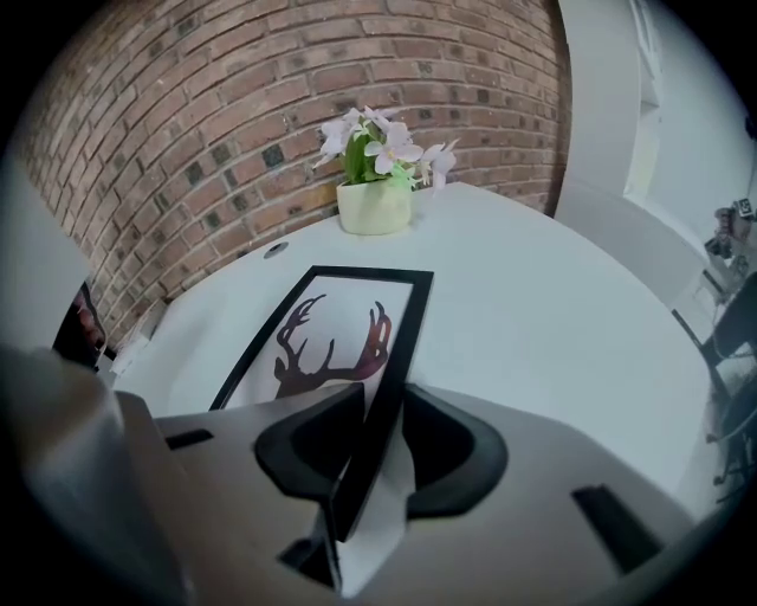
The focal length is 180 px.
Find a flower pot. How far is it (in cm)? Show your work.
Pixel: (371, 208)
Endpoints: (372, 182), (377, 233)
Apparent span = sqrt((377 - 372)^2 + (233 - 182)^2) = 51 px
Physical span ≈ 7.3 cm
Distance from the camera = focal length * physical span / apparent span = 180 * 7.3 / 51 = 25.8 cm
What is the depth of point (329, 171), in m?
0.34
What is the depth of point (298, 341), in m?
0.16
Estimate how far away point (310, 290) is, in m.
0.21
